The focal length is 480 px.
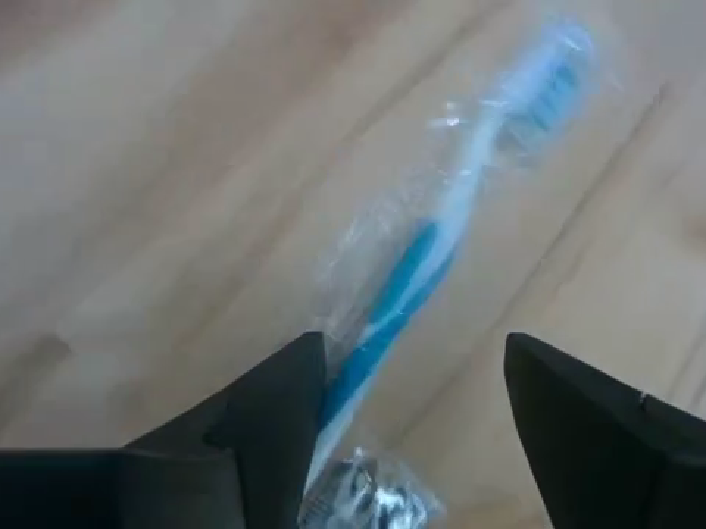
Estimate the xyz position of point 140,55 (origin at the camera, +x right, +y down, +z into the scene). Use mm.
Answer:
(-49, -49, 113)

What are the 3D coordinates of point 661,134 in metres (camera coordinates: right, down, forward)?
(0.106, -0.045, 0.157)

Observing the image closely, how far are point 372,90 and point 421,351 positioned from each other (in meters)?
0.071

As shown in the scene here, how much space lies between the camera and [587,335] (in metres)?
0.136

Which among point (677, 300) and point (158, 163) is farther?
point (677, 300)

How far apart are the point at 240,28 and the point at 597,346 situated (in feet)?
0.431

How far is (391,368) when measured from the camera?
0.387ft

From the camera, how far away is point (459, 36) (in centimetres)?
14.0

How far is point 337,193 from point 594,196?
0.083 meters

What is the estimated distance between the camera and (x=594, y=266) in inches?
5.53

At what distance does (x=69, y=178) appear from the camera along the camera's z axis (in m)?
0.105

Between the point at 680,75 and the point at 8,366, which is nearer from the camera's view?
the point at 8,366

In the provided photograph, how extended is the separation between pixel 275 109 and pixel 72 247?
0.183 ft

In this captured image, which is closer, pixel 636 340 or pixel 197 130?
pixel 197 130

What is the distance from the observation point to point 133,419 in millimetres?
101

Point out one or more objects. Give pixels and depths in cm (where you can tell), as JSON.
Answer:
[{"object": "tabletop", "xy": [99, 191], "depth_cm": 10.6}, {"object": "clear-wrapped blue toothbrush", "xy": [412, 272]}]

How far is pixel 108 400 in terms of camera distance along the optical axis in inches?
3.95

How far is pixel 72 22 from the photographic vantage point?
11.0 cm
